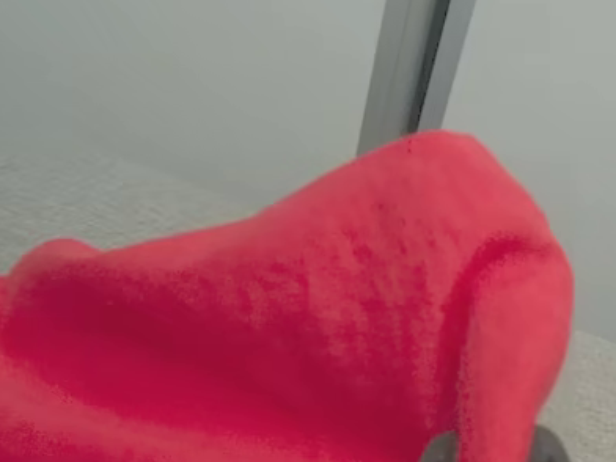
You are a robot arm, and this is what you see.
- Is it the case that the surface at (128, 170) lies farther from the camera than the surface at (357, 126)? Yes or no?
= no
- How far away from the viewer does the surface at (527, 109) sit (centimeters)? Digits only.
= 62.3
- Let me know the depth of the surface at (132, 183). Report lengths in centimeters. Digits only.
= 38.1
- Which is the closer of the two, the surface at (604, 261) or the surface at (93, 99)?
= surface at (604, 261)
